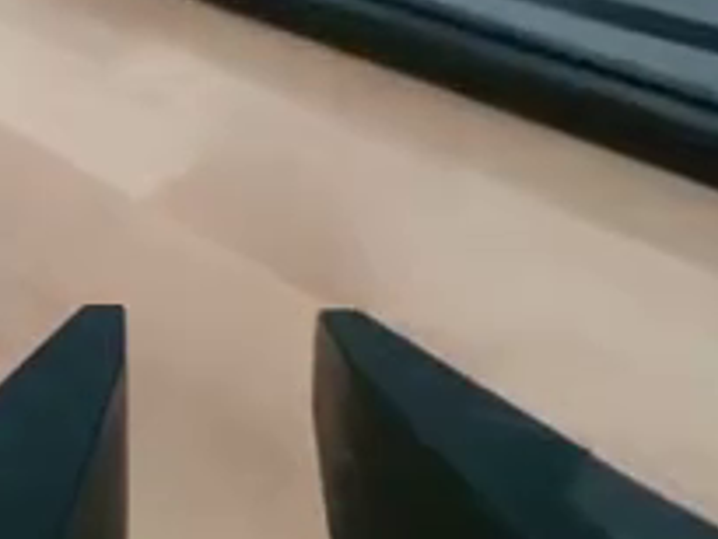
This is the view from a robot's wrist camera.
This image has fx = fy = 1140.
distance camera the spot at (520, 138)
I need it in centimetres.
Answer:
38.7 centimeters.
distance camera the spot at (656, 29)
I need it in centimetres.
Answer:
215.4 centimeters.
distance camera the spot at (288, 295)
I need it in centimetres.
Answer:
33.9 centimeters.
distance camera the spot at (572, 537)
I need it in centimetres.
Answer:
6.9 centimeters.
distance camera the spot at (460, 488)
I need it in centimetres.
Answer:
7.8 centimeters.
